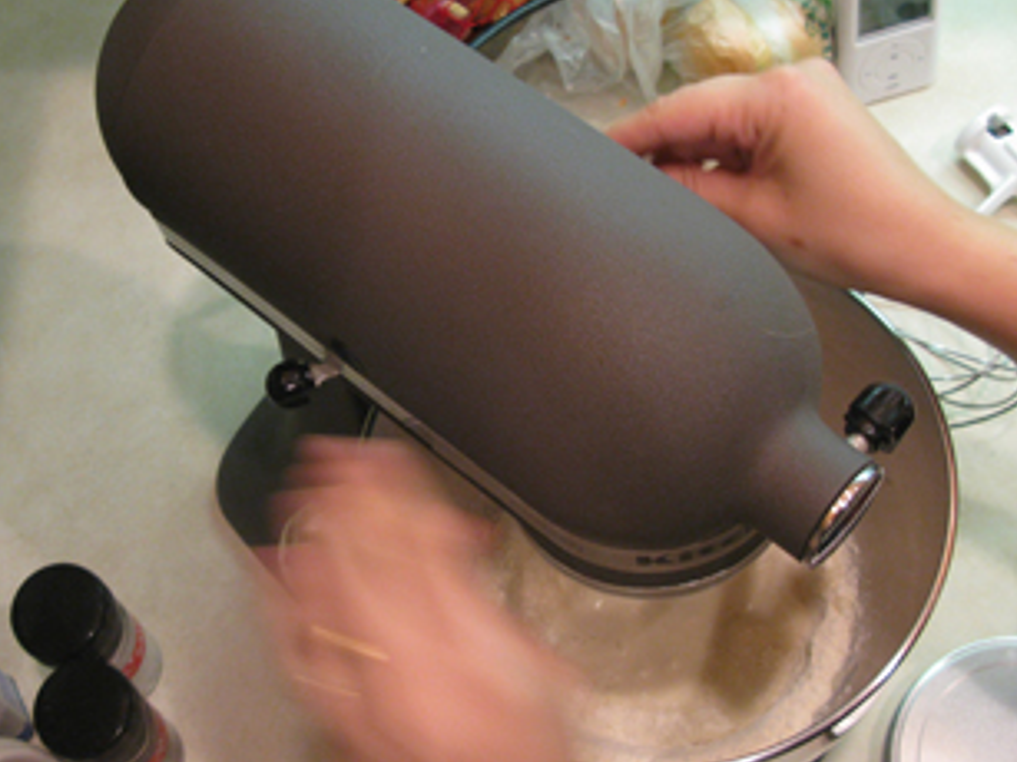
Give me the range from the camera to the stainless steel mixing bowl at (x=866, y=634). 64.1 centimetres.
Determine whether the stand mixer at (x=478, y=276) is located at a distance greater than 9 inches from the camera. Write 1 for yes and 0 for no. 1
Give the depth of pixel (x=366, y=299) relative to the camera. 51.6 centimetres.
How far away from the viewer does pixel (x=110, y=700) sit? 66.8 centimetres.
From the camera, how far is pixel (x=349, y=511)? 56.5 centimetres.
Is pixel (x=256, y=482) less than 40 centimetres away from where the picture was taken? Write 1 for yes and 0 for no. 0
